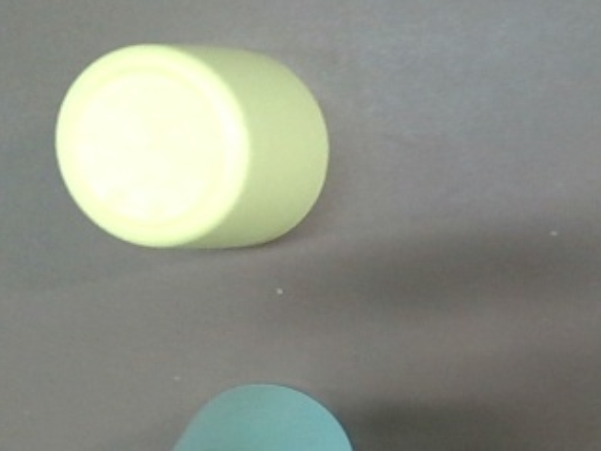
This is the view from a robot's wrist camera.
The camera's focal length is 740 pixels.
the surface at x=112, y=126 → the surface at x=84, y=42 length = 100mm
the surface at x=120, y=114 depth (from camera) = 217mm
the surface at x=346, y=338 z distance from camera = 295mm
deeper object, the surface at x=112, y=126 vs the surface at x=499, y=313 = the surface at x=499, y=313
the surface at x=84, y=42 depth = 304mm
